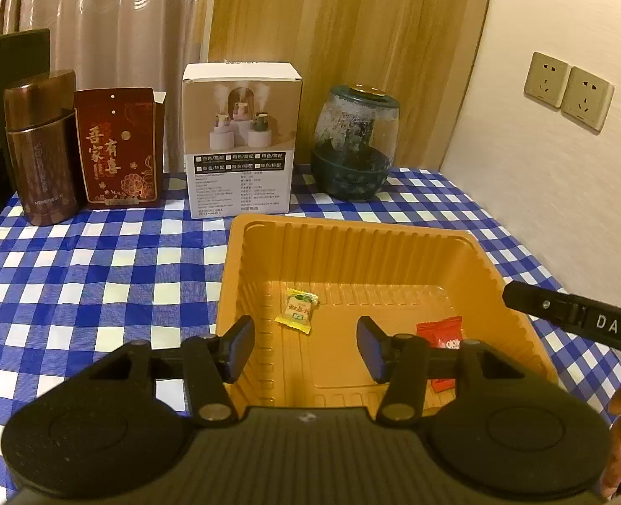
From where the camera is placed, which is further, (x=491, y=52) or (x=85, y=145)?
(x=491, y=52)

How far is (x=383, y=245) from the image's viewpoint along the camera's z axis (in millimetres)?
327

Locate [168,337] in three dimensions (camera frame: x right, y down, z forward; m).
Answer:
(-0.126, 0.076, 0.252)

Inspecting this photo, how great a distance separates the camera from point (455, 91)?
53.6cm

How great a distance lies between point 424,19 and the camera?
16.40 inches

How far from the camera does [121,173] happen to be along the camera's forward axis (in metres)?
0.342

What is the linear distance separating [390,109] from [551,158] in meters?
0.299

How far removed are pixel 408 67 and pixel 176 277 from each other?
0.510 meters

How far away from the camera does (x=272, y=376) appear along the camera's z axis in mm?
242

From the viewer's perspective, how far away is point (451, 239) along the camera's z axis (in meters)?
0.334

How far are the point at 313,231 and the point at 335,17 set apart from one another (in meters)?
0.350

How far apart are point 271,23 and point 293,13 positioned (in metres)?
0.037

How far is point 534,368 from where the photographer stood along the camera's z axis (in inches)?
8.29

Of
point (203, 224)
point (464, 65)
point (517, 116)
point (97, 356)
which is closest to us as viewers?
point (97, 356)

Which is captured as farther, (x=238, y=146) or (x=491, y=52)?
(x=491, y=52)

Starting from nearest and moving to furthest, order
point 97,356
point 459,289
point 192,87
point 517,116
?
point 97,356, point 192,87, point 459,289, point 517,116

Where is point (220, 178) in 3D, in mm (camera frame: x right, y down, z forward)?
(-111, -90, 365)

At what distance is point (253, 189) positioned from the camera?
1.272 ft

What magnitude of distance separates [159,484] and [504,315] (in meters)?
0.313

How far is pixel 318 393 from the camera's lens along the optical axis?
0.239 metres

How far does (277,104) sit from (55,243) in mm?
324

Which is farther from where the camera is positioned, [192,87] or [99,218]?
[99,218]

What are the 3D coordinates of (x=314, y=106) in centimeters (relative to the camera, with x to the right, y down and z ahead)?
(0.7, -23.9, 47.5)
